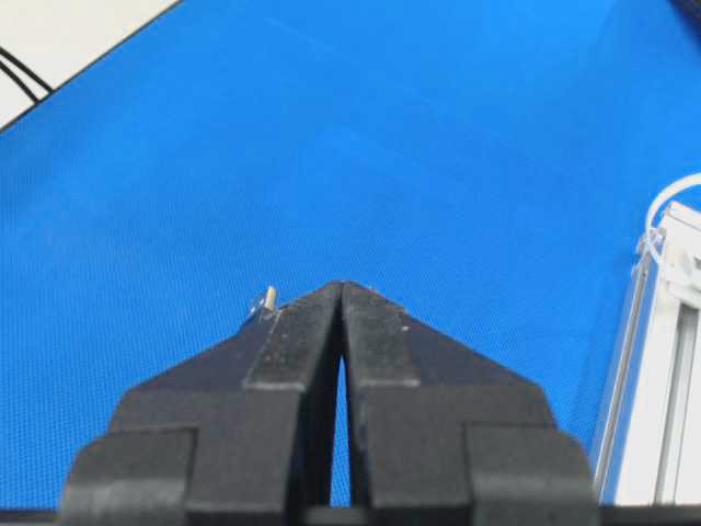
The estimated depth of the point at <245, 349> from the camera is 11.1 cm.
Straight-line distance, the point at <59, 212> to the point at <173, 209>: 5.1 cm.
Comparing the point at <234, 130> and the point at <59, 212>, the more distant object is the point at <234, 130>.
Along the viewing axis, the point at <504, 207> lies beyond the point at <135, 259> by 6.2 cm.
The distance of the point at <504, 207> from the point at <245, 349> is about 28.7 cm.
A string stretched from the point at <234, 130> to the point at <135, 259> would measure 10.1 cm.
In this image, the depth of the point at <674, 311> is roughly 32.6 cm.
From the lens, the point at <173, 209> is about 33.6 cm away.
